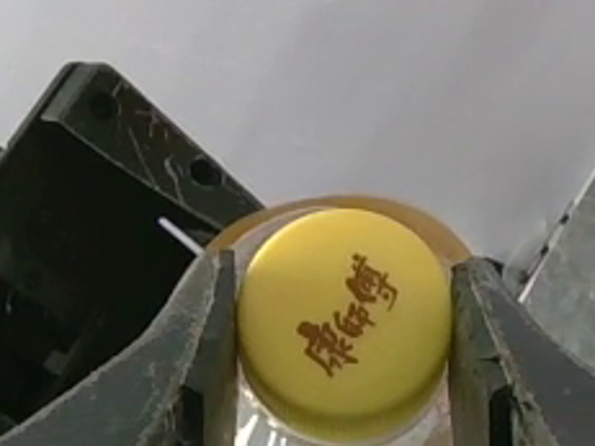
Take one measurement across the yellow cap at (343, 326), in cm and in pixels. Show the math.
True span: about 3.0 cm
Edge pixels: (343, 210), (343, 442)
Apparent span = 442 - 210 = 232 px
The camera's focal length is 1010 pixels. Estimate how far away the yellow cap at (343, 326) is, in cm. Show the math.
Depth = focal length * true span / apparent span = 1010 * 3.0 / 232 = 13.1 cm
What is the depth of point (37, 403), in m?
0.280
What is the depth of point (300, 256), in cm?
13.5
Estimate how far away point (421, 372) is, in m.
0.132
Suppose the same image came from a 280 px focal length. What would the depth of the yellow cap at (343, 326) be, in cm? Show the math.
Depth = focal length * true span / apparent span = 280 * 3.0 / 232 = 3.6 cm
